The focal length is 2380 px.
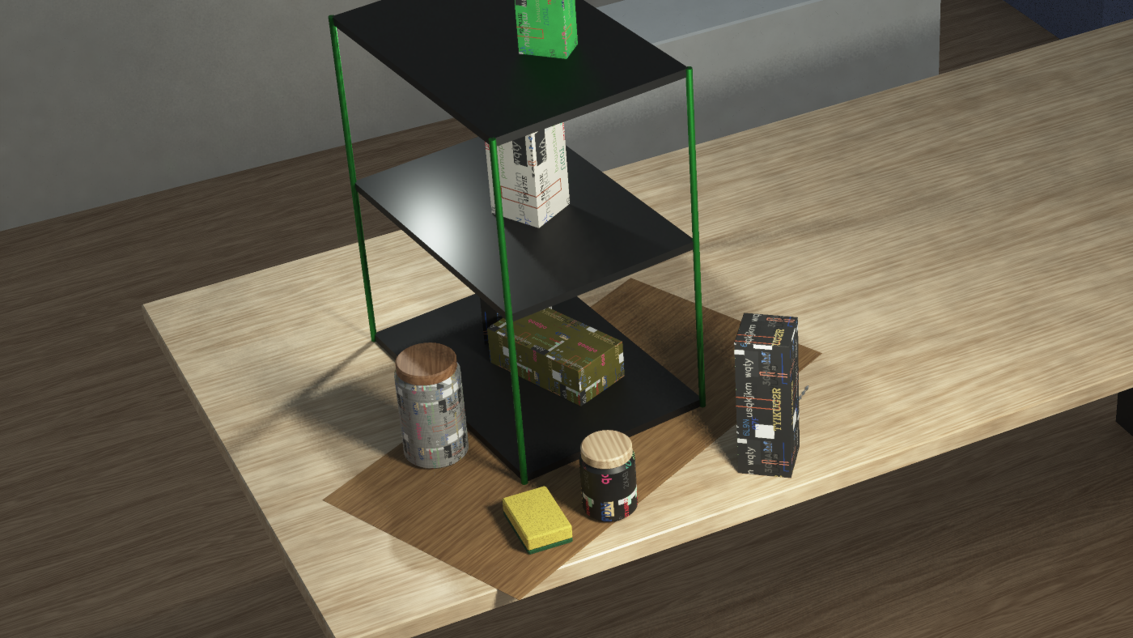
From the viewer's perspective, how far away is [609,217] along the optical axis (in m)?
3.046

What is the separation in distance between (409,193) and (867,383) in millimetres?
655

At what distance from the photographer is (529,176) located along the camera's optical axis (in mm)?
2997

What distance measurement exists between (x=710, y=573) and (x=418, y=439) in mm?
1255

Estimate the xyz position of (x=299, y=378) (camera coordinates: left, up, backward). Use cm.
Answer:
(36.4, -8.1, -324.1)

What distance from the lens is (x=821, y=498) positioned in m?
4.315

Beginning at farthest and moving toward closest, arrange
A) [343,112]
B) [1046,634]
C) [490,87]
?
[1046,634]
[343,112]
[490,87]

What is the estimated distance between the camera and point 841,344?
322.4 centimetres

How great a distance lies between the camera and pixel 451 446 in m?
3.033

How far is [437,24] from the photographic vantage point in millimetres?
2990

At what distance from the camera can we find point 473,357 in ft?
10.613

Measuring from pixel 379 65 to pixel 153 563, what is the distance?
62.10 inches

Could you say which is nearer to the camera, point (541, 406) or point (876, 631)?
point (541, 406)

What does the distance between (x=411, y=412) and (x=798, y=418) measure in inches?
19.23

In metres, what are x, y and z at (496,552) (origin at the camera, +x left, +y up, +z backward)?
(0.085, -0.285, -2.903)

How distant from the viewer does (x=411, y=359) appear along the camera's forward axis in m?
3.002

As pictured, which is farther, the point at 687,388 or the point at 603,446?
the point at 687,388

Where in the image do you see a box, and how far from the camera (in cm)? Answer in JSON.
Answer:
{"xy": [559, 355], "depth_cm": 312.5}
